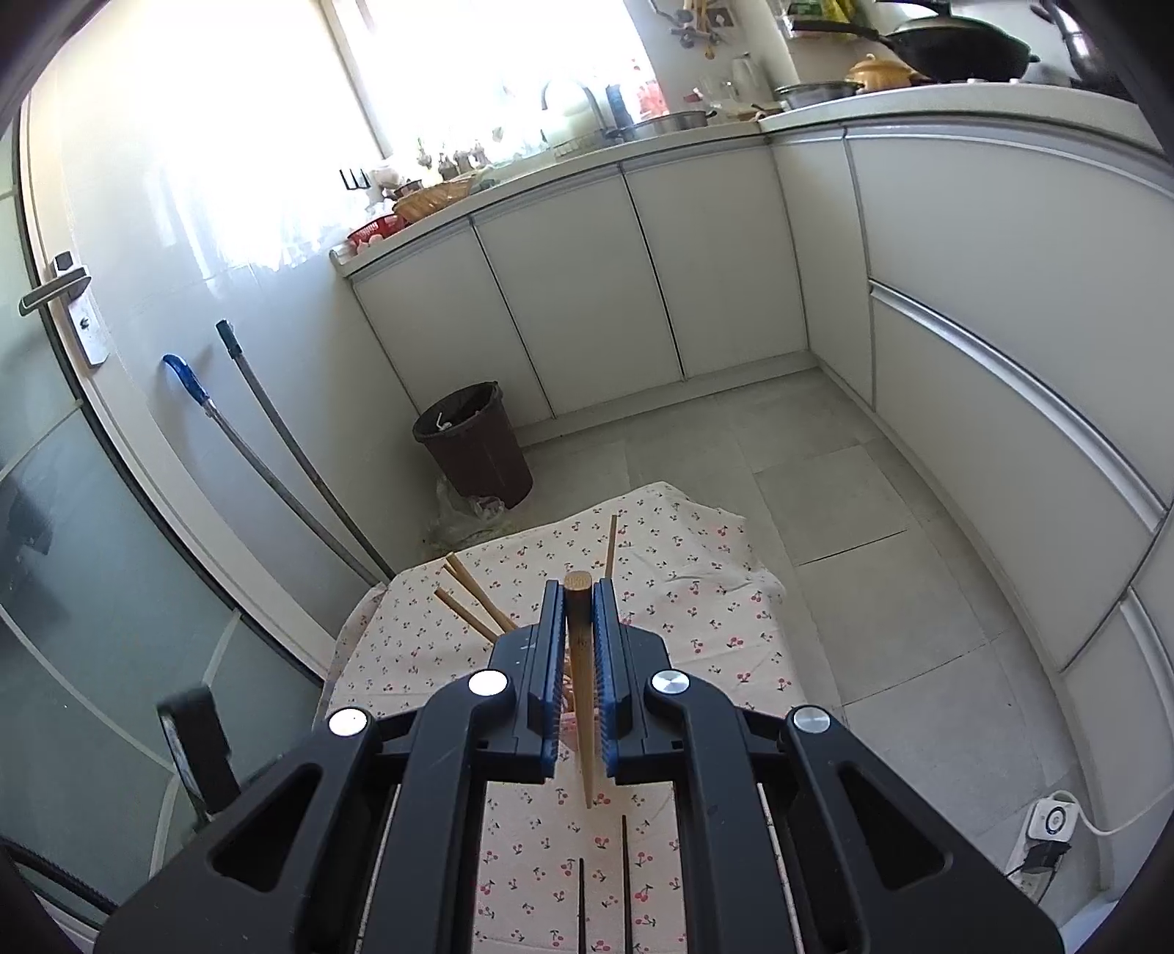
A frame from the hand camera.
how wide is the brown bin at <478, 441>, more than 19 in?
no
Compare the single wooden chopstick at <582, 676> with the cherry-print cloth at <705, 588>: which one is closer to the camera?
The single wooden chopstick, it seems.
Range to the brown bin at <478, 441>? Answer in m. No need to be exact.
1.08 m, roughly.
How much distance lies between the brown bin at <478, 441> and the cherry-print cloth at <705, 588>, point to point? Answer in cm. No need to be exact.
~73 cm
